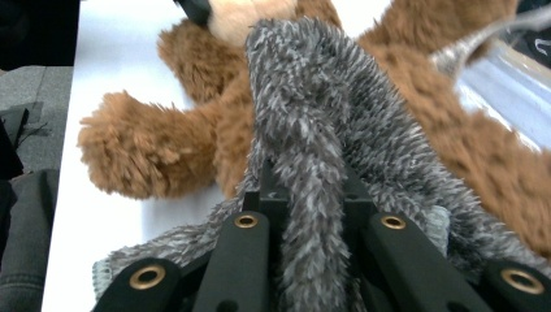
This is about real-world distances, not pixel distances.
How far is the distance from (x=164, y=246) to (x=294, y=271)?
41 mm

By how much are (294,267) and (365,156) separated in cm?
5.4

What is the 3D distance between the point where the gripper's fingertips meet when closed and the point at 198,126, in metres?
0.08

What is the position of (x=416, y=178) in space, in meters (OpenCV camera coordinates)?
(0.047, 0.008, 0.094)

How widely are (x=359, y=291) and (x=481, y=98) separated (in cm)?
32.6

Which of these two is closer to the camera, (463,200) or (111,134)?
(463,200)

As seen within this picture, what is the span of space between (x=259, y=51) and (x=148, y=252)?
2.96 inches

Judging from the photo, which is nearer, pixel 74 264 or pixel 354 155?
pixel 354 155

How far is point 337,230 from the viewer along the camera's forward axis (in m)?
0.07

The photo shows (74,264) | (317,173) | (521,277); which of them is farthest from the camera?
(74,264)

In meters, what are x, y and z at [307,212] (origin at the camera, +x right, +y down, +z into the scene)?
(0.008, 0.014, 0.072)

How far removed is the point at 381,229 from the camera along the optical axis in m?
0.07

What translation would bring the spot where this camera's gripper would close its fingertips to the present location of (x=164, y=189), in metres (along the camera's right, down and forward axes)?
(-0.075, 0.013, 0.055)

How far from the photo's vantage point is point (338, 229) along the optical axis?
0.07 m

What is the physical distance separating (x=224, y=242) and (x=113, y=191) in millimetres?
128

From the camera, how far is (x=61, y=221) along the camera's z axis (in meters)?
0.19

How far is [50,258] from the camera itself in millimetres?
171

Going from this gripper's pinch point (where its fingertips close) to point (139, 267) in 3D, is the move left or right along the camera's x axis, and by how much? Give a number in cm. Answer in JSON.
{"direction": "left", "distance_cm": 3.7}

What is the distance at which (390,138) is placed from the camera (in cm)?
10.0

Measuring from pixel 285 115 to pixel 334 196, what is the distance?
0.03 metres

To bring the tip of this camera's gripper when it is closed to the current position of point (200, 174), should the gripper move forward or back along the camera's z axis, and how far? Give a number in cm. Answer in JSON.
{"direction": "forward", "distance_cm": 6.9}

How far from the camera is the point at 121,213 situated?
19.3 centimetres

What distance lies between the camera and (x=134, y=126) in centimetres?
16.0

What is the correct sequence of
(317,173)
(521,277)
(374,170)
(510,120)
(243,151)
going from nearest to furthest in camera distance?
(521,277)
(317,173)
(374,170)
(243,151)
(510,120)

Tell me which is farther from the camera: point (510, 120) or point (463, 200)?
point (510, 120)

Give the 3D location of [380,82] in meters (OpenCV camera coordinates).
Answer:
(0.040, -0.028, 0.108)

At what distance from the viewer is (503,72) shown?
1.130ft
